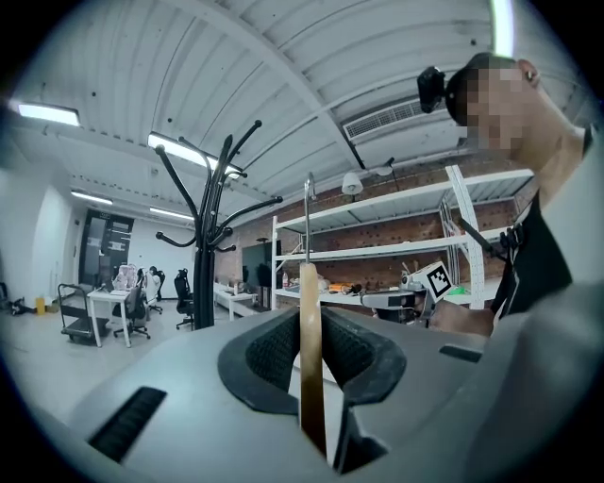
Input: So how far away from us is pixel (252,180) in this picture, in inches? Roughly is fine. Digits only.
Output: 99
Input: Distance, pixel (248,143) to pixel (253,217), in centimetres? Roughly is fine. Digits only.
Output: 197
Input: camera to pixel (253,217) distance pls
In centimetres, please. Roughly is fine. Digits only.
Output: 341
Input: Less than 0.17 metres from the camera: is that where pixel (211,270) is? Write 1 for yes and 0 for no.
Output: 0
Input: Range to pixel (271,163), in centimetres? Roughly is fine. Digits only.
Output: 210
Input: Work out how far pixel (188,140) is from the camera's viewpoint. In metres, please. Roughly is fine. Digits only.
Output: 1.38
